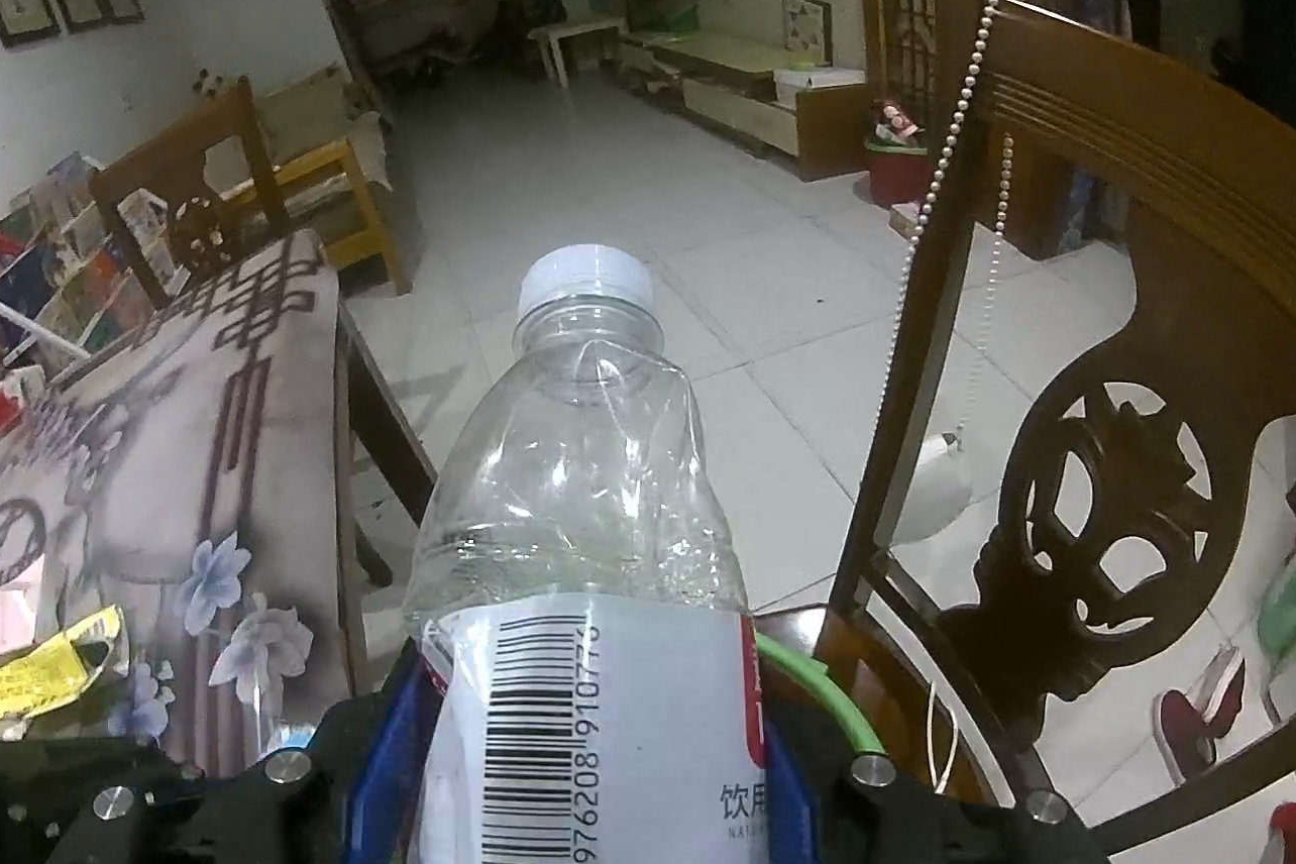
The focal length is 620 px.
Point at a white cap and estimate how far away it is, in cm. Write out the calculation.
Location: (580, 270)
Edges: (521, 283), (651, 278)
Apparent span = sqrt((651 - 521)^2 + (283 - 278)^2) = 130 px
Real span: about 3.1 cm
Depth = focal length * real span / apparent span = 620 * 3.1 / 130 = 14.8 cm
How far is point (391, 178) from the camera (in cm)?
296.6
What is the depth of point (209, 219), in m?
0.977
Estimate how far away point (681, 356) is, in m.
1.485
